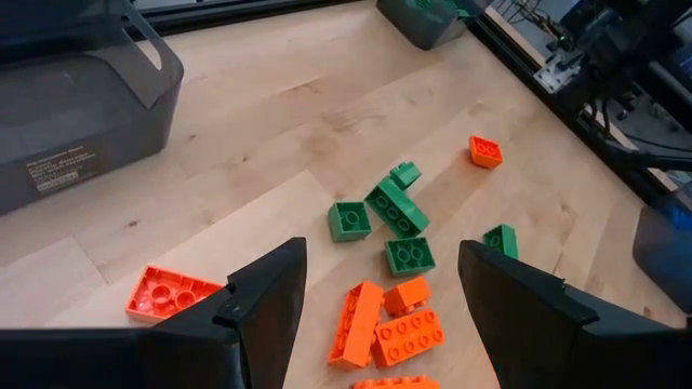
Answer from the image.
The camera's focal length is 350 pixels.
Distance from the end of the fingers to the orange block at (349,354), please. Measure in cm. Answer in a sentence.
The Euclidean distance from the gripper fingertips to the orange block at (349,354) is 17.8 cm.

sideways offset the green brick at (409,255) vs gripper
Measure in cm. Answer in a sentence.
The arm's lateral step to align the jaws with the green brick at (409,255) is 4.7 cm right.

How much more forward travel do the fingers need to be level with the green brick at (409,255) (cm)? Answer in a sentence.
The approach-axis offset between the TCP and the green brick at (409,255) is 20.2 cm.

